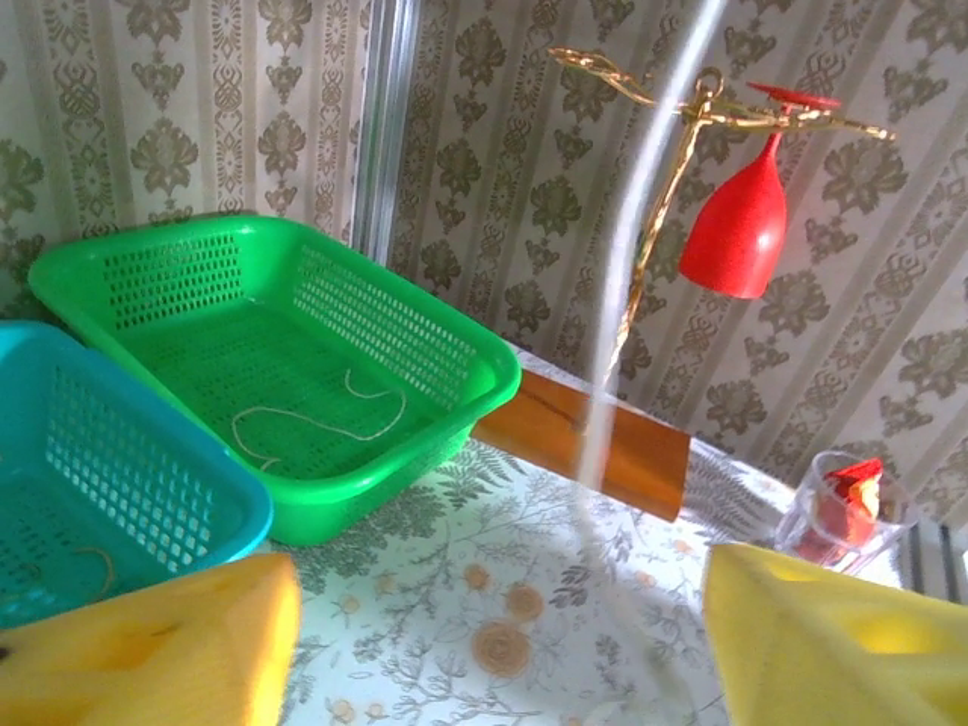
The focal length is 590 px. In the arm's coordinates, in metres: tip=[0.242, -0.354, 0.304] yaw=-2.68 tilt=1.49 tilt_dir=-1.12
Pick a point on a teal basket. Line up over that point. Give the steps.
Teal basket: pixel (123, 499)
Where the gripper would land: below the image
Gap right in the image ≈ -0.201 m
Gap up in the image ≈ 0.218 m
Image right, in the arm's axes = (cos(yaw), sin(yaw)) = (cos(-2.68), sin(-2.68)) = (-0.895, -0.445)
Image up, in the arm's axes = (-sin(yaw), cos(yaw)) = (0.445, -0.895)
Move = gap right × image right + gap up × image up = -0.201 × (-0.895, -0.445) + 0.218 × (0.445, -0.895) = (0.277, -0.106) m
Goal = tip + move = (0.242, -0.354) + (0.277, -0.106) = (0.519, -0.460) m
Length of the move = √(0.277² + (-0.106)²) = 0.297 m
Lined up before moving (within 0.02 m)? 0.297 ≥ 0.02, so no
